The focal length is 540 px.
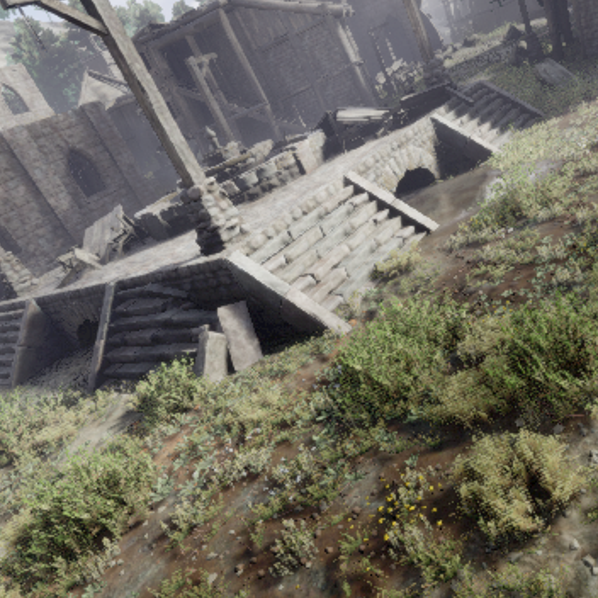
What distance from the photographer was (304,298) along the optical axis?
908 centimetres

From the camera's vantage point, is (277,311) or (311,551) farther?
(277,311)

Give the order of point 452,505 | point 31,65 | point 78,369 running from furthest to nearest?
point 31,65, point 78,369, point 452,505

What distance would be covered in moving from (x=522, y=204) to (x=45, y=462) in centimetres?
894

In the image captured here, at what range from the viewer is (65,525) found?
6.73 m

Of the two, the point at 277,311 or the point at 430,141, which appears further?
the point at 430,141

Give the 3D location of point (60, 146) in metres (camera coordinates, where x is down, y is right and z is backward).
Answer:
(-8.95, -13.61, -34.87)

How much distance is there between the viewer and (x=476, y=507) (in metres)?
4.28

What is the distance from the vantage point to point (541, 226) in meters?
8.65

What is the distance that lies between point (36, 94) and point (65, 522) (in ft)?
202

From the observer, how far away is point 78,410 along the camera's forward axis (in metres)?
11.0

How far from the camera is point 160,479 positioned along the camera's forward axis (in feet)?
23.3

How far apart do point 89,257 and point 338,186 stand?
319 inches

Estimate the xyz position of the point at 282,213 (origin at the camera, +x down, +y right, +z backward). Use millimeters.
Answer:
(-1656, -234, -10694)

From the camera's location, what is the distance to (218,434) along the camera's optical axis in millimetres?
7612

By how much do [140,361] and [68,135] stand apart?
2863cm

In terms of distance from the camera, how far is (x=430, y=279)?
877cm

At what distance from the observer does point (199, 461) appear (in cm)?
718

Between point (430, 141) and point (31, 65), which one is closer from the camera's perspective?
point (430, 141)

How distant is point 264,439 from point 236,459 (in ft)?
1.58

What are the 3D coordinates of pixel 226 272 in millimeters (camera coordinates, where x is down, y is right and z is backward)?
(-445, -1139, -9536)

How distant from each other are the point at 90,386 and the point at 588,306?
379 inches

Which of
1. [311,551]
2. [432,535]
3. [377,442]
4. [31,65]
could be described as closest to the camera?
[432,535]
